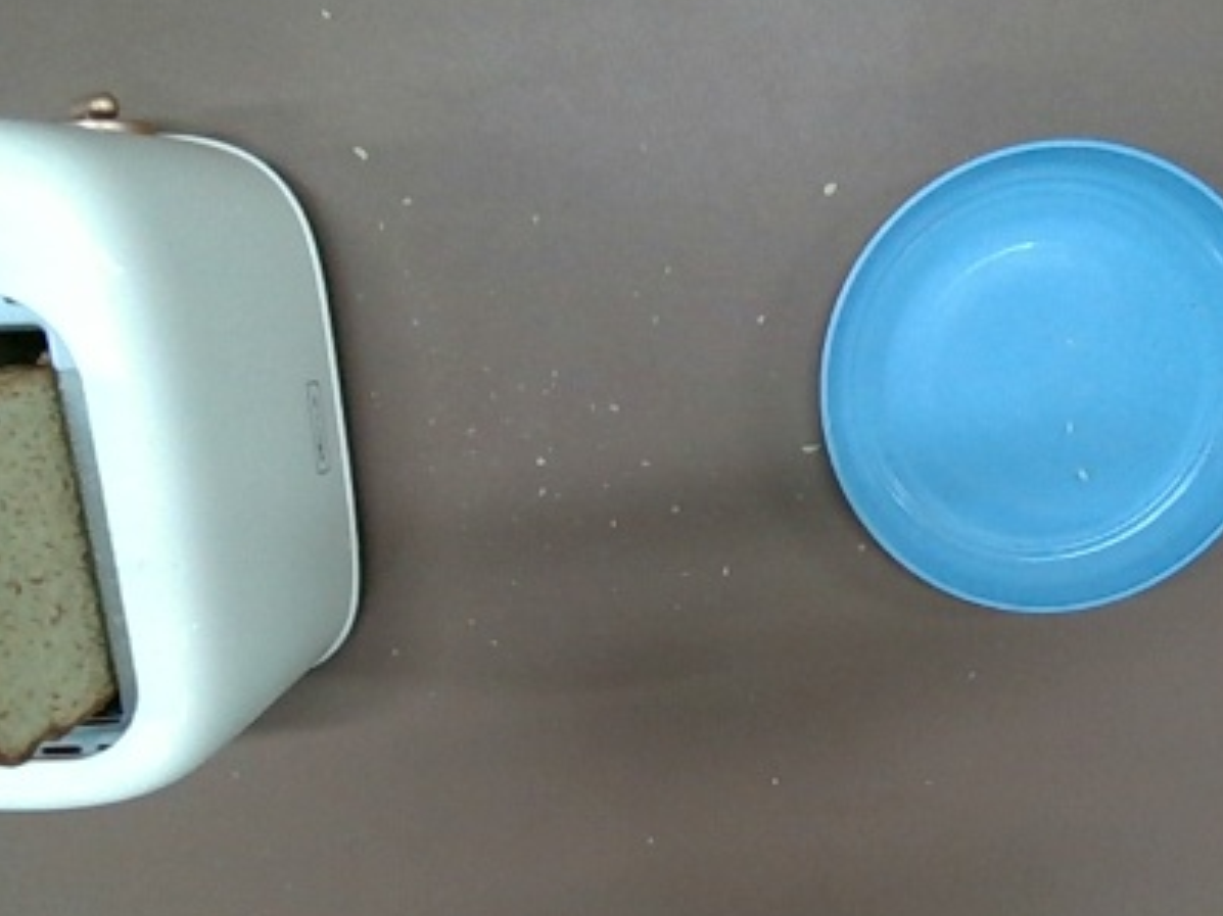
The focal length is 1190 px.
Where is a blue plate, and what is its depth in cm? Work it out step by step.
Pixel: (1055, 372)
Opposite edges: (894, 215), (1217, 537)
Size in the image = sqrt((1217 - 894)**2 + (537 - 215)**2) = 456 px
Physical size ~ 19.9 cm
Distance from the camera = focal length * physical size / size in the image = 1190 * 19.9 / 456 = 51.9 cm
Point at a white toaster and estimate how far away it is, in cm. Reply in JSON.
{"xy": [206, 418], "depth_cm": 38.8}
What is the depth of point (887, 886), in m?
0.587
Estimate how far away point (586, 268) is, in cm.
50.6
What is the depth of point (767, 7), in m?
0.480
